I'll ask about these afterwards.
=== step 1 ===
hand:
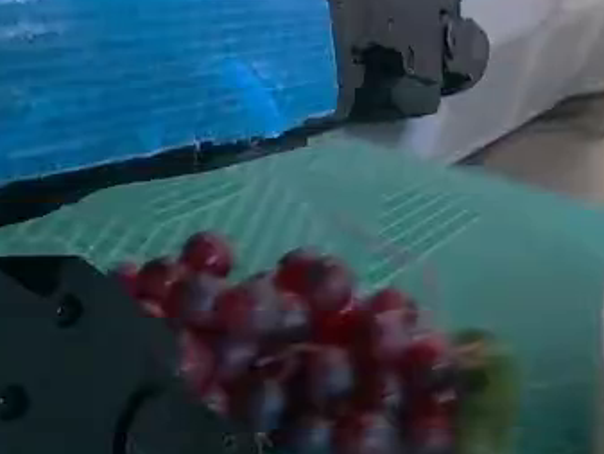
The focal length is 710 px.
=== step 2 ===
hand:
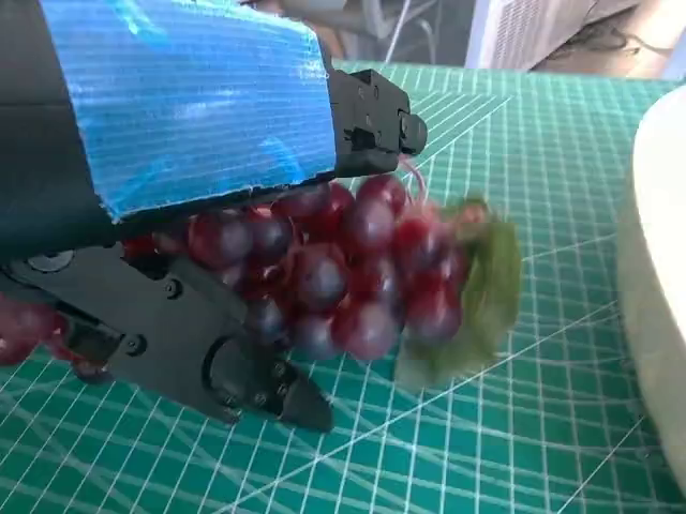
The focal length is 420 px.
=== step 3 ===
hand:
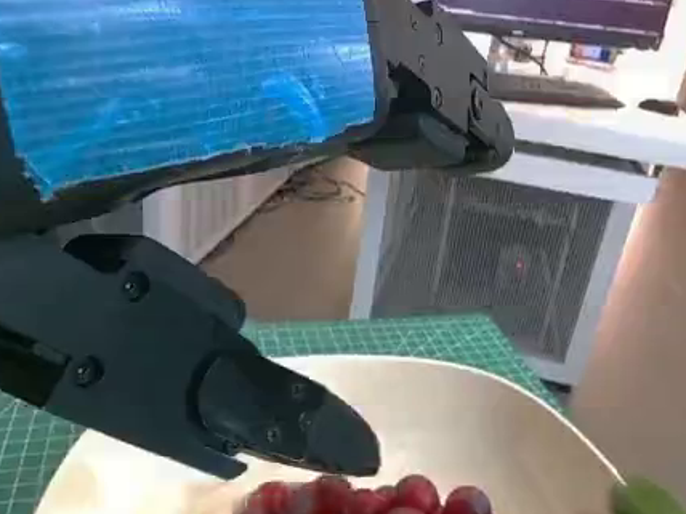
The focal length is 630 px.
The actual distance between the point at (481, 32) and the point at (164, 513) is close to 51 inches.
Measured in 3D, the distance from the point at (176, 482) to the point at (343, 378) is 4 inches.
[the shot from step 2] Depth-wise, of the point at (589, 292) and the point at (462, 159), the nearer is the point at (589, 292).
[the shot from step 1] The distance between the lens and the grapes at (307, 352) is 8 inches.
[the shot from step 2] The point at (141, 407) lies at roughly 7 inches from the camera.
